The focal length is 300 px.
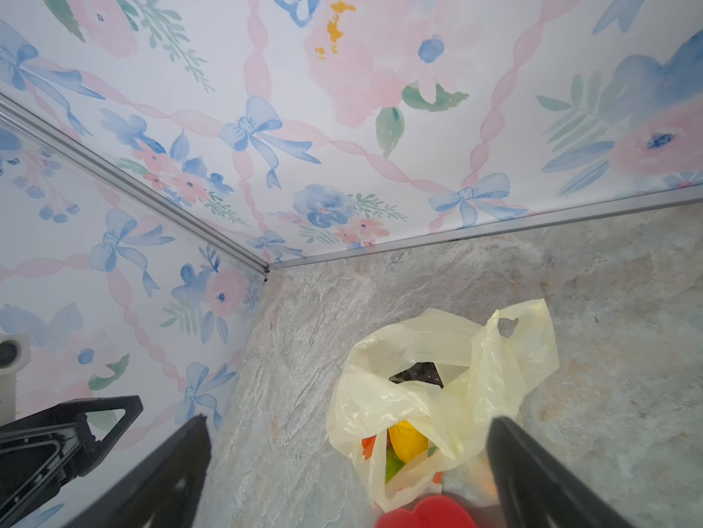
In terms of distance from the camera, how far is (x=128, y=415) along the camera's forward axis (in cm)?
27.4

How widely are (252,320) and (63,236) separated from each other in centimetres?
50.6

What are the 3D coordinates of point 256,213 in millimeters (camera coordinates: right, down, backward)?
(-244, -120, -754)

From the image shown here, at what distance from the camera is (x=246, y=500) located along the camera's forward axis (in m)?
0.62

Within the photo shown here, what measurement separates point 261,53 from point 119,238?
1.835ft

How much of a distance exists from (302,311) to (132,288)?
407 millimetres

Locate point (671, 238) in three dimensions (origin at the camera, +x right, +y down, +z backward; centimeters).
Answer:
(44.4, -3.3, -41.5)

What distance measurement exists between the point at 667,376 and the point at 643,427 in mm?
66

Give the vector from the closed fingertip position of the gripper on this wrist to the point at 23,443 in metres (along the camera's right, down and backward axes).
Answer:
(-0.234, 0.070, -0.115)

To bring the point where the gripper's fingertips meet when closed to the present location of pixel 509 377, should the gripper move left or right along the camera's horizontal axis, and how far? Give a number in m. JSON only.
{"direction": "right", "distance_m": 0.163}

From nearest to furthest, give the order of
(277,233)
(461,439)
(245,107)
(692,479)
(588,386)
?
(461,439) < (692,479) < (588,386) < (245,107) < (277,233)

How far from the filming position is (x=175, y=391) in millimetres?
757

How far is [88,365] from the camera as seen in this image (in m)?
0.62

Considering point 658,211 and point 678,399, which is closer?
point 678,399

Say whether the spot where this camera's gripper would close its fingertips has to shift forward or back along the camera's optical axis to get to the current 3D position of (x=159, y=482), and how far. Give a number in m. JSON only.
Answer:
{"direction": "back", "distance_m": 0.026}

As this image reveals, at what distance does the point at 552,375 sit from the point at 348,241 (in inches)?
19.80

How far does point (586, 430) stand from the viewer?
0.38 meters

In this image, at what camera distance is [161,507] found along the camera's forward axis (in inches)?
2.73

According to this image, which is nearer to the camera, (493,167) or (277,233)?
(493,167)

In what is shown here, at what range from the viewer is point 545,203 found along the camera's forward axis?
20.94 inches

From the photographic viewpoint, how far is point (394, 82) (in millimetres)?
405

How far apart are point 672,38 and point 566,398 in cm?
40.4

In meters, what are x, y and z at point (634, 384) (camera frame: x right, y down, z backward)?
(0.356, 0.142, -0.374)

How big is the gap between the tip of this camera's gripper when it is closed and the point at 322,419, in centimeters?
57.2

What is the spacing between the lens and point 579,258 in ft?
1.53

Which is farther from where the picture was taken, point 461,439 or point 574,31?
point 574,31

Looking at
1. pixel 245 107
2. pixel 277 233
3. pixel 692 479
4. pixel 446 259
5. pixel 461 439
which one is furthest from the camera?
pixel 277 233
